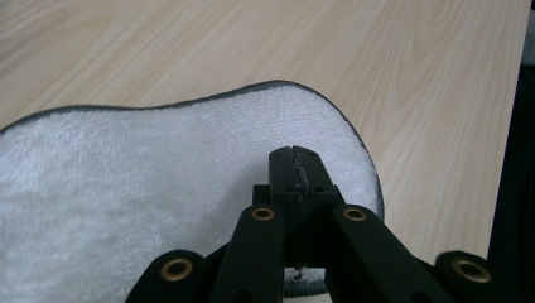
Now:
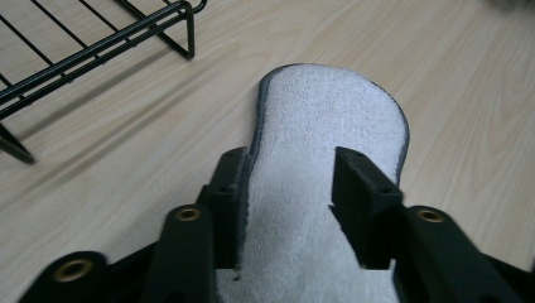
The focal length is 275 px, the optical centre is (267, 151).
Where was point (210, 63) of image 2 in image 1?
[21, 41]
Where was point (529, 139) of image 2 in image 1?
[444, 79]
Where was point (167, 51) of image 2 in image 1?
out of view
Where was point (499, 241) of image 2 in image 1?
[403, 208]
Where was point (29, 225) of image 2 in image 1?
out of view
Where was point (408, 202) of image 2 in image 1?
hidden
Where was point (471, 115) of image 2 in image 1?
[377, 60]
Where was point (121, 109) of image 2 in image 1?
out of view
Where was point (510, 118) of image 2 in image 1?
[424, 56]
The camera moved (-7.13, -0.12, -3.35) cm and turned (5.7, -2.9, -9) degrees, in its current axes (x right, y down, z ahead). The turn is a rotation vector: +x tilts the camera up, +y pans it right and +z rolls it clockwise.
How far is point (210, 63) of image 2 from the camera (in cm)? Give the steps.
In image 1: (21, 41)
Lens distortion: small
Without the rotation = (21, 41) rotated by (-5.7, 2.9, 9) degrees = (70, 42)
Shift in x = 70 - 210 = -140 px
Pixels from centre = 70 - 267 = -197 px
Depth = (focal length × move right - pixels from centre × move ahead) / shift = (275 × (-7.13) - (-197) × (-3.35)) / (-140) = (-1960.75 - 659.95) / (-140) = -2620.7 / (-140) = 18.7 cm
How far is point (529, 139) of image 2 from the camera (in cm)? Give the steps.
In image 1: (444, 79)
Lens distortion: small
Without the rotation = (444, 79) rotated by (-5.7, 2.9, 9) degrees = (468, 135)
Shift in x = 468 - 529 = -61 px
Pixels from centre = 468 - 267 = 201 px
Depth = (focal length × move right - pixels from centre × move ahead) / shift = (275 × (-7.13) - 201 × (-3.35)) / (-61) = (-1960.75 - (-673.35)) / (-61) = -1287.4 / (-61) = 21.1 cm
